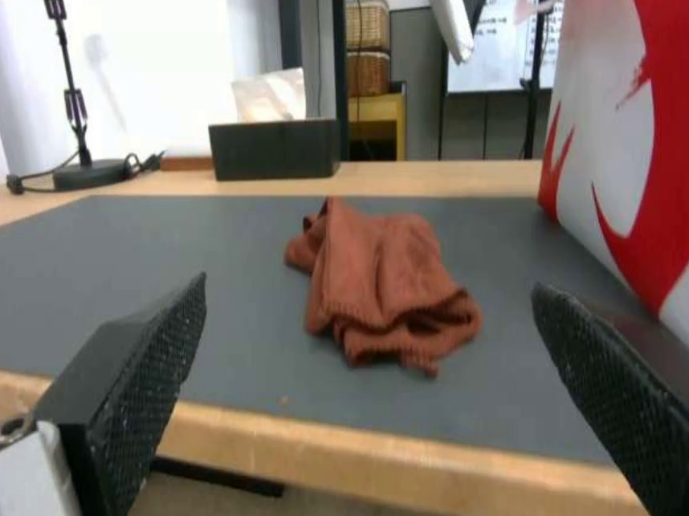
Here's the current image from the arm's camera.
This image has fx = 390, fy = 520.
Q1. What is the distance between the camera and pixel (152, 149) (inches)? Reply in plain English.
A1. Estimated at 38.0 inches.

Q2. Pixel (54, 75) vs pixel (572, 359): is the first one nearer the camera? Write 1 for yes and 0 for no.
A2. 0

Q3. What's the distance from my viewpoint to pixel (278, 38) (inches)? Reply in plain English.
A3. Roughly 44.2 inches from the viewpoint.

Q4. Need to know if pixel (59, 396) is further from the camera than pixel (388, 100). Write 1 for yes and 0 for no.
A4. 0

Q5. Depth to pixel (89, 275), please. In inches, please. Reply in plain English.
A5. I'd say 14.6 inches.

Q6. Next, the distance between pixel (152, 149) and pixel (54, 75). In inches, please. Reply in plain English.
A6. Looks like 11.9 inches.

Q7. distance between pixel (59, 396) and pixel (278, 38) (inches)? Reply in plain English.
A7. Somewhere around 45.9 inches.

